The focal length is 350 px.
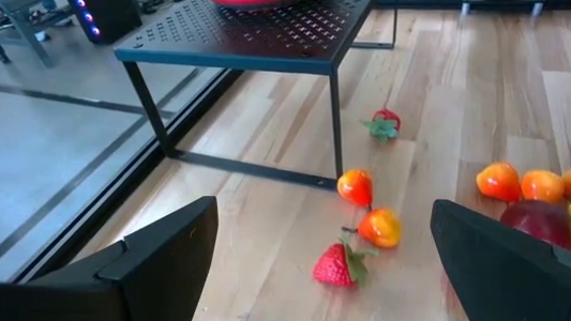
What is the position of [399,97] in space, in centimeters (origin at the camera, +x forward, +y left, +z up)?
(43.7, -14.5, 8.0)

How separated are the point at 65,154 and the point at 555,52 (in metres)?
2.14

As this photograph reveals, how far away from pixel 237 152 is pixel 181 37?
0.451 ft

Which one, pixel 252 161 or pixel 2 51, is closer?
pixel 252 161

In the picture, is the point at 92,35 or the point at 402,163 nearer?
the point at 402,163

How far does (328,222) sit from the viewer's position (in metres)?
0.31

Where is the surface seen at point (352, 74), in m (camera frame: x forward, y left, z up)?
(0.497, -0.098, 0.124)

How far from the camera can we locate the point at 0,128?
224.2cm

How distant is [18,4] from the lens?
2682 millimetres

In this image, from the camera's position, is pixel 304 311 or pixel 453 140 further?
pixel 453 140

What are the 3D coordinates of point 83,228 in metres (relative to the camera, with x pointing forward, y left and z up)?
(0.339, 0.195, -0.066)

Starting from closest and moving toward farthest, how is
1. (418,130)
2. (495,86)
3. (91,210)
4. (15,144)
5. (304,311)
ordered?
(304,311)
(91,210)
(418,130)
(495,86)
(15,144)

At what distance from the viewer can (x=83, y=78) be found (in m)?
2.63

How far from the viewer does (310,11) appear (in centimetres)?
33.0

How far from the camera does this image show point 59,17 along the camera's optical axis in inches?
120.21

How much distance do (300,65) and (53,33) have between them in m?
4.06

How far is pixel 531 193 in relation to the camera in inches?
10.99

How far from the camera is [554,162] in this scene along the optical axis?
321 millimetres

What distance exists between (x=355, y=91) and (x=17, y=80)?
10.572 ft

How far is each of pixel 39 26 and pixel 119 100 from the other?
1.40 meters

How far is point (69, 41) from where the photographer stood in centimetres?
324.3

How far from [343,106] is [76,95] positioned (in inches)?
99.69

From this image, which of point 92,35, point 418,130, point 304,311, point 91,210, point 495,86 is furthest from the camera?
point 92,35
